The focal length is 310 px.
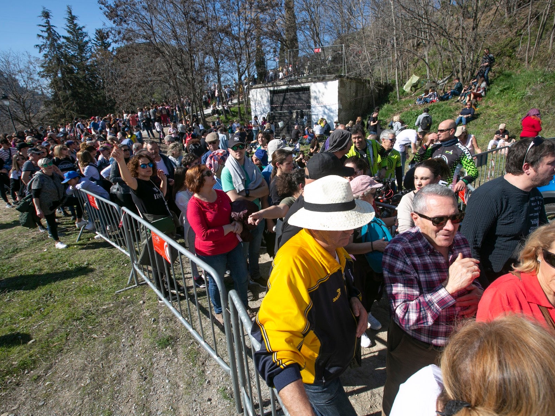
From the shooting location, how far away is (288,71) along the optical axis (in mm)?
23014

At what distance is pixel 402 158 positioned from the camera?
896 centimetres

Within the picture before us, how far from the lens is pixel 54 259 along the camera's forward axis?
584 cm

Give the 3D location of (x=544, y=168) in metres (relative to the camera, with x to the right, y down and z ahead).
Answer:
(2.16, -0.32, 2.41)

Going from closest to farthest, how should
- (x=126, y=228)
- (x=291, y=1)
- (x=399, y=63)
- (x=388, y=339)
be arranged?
1. (x=388, y=339)
2. (x=126, y=228)
3. (x=399, y=63)
4. (x=291, y=1)

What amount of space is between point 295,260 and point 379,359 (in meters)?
2.26

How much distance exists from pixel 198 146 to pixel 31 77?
3288 centimetres

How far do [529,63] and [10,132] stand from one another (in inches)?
2038

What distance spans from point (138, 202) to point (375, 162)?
412 centimetres

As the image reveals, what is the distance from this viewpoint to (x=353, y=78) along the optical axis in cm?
2175

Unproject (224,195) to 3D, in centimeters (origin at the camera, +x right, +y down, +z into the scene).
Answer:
(-61, -15, 355)

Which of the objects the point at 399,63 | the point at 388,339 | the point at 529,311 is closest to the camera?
the point at 529,311

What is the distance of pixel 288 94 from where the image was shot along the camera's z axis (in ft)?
72.0

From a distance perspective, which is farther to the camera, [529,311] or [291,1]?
[291,1]

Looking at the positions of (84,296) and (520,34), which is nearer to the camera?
(84,296)

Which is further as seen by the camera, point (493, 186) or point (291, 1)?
point (291, 1)

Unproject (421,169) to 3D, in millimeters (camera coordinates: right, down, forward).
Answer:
(1547, -416, 3249)

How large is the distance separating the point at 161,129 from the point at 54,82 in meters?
23.6

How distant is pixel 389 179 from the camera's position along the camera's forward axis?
608 cm

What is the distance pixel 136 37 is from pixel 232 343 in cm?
2445

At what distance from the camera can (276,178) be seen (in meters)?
4.02

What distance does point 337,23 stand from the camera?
28.2 metres

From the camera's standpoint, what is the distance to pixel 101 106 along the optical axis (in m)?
36.5
